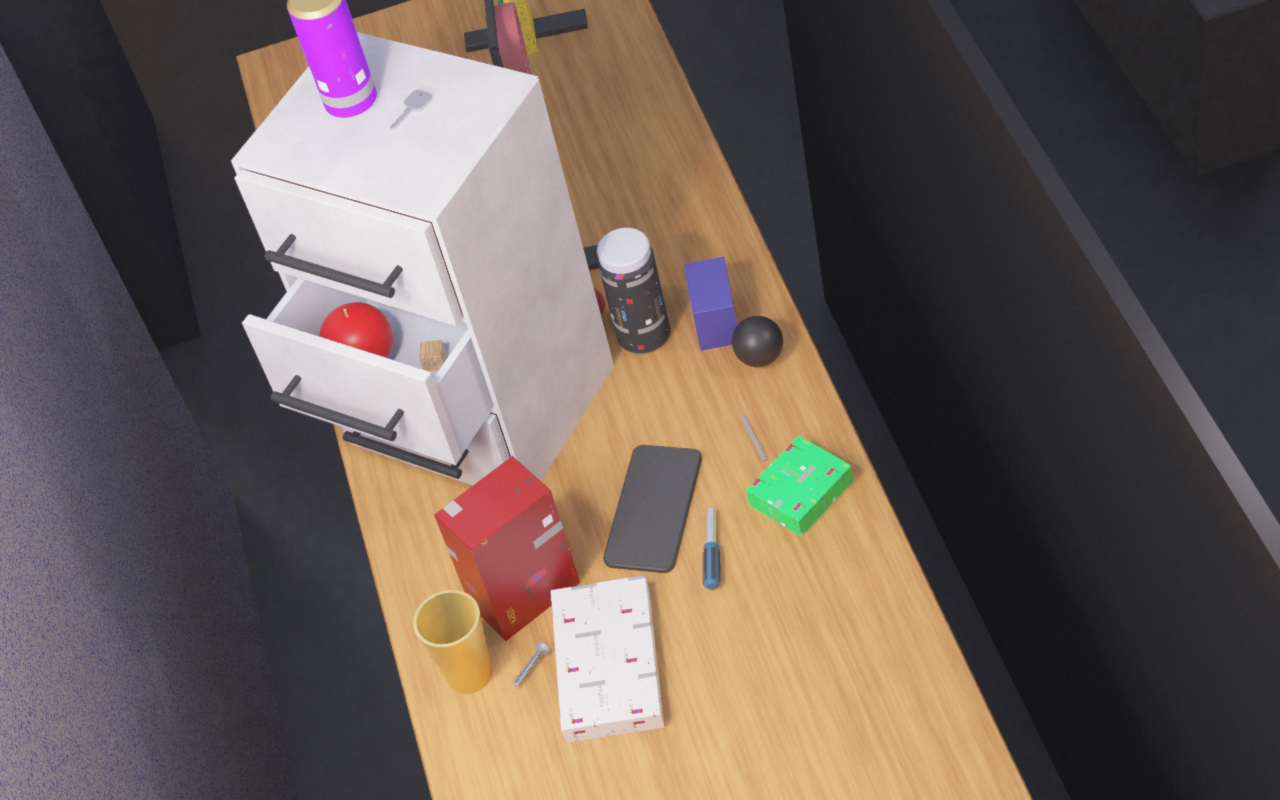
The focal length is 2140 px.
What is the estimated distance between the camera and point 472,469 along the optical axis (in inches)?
89.70

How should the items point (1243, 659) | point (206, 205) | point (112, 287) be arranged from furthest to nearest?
point (206, 205), point (112, 287), point (1243, 659)

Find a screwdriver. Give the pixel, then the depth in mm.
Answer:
(711,553), 2189 mm

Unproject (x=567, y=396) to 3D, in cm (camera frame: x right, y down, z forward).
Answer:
(-7.8, -0.4, 230.6)

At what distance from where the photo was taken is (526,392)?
221.8cm

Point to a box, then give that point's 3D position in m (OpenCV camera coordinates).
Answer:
(799, 485), at (0.164, 0.088, 2.211)

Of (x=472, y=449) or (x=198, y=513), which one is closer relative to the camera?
(x=472, y=449)

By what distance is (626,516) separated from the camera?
2247 millimetres

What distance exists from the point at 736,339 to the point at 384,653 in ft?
3.702

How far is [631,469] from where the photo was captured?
2.285 m

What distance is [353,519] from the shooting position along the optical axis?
134.31 inches

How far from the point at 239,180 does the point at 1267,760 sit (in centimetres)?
110.5

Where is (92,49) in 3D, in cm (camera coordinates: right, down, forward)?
(-90.8, -58.1, 355.5)

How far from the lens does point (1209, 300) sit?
3.415 metres

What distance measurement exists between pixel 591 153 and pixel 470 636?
2.507ft

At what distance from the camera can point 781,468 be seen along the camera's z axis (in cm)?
222.9

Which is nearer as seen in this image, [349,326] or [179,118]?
[349,326]

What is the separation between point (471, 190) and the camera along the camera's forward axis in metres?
2.004

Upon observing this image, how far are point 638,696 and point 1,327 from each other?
75.1 cm
